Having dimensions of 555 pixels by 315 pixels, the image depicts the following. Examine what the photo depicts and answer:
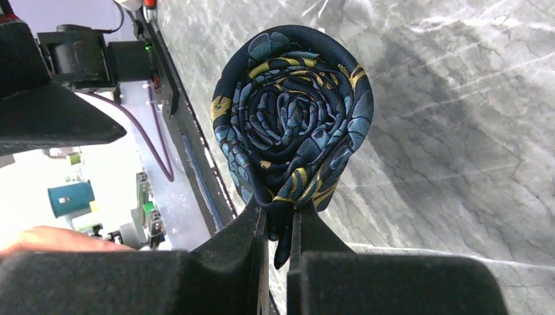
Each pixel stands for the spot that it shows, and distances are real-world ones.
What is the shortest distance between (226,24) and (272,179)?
0.786 feet

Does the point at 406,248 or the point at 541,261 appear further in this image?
the point at 406,248

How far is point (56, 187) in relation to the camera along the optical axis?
250.9 cm

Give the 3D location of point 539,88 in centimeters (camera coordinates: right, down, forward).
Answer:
(9.6, -2.5, 11.1)

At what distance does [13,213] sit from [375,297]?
2977mm

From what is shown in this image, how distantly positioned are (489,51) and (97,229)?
9.208 feet

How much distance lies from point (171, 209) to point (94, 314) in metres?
0.729

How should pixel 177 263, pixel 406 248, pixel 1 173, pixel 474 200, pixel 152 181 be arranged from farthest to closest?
1. pixel 1 173
2. pixel 152 181
3. pixel 406 248
4. pixel 474 200
5. pixel 177 263

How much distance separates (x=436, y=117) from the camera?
5.81 inches

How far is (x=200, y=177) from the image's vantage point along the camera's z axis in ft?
1.566

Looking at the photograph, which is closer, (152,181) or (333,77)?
(333,77)

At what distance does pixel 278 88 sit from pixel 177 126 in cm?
42.7

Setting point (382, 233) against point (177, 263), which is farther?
point (382, 233)

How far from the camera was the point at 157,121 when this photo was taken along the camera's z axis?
2.066ft

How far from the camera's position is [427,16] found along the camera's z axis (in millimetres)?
141

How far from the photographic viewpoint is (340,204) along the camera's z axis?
8.80 inches

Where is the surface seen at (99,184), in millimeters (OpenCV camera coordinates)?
(-1342, 201, 2508)

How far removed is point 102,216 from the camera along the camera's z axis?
8.173 feet

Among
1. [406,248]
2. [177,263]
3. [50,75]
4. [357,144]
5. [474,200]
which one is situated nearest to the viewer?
[177,263]

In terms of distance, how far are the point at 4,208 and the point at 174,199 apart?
238.2 cm

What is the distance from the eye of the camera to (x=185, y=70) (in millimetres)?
445

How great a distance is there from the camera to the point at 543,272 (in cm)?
12.2

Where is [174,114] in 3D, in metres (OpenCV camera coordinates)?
(-0.166, -0.070, 0.530)
